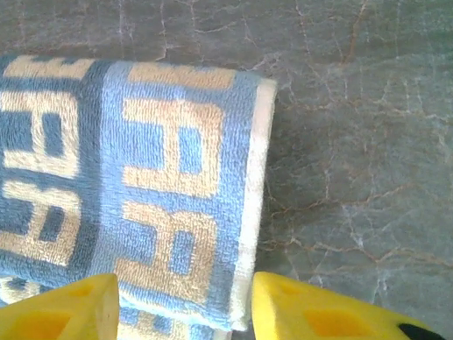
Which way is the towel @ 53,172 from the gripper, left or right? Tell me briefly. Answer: In this image, the towel @ 53,172 sits on the gripper's left.
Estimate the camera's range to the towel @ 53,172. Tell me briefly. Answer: From the lens, the towel @ 53,172 is about 14.9 cm away.
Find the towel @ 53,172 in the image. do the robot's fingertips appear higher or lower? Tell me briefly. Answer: In the image, the robot's fingertips appear lower than the towel @ 53,172.
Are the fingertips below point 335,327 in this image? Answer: No.
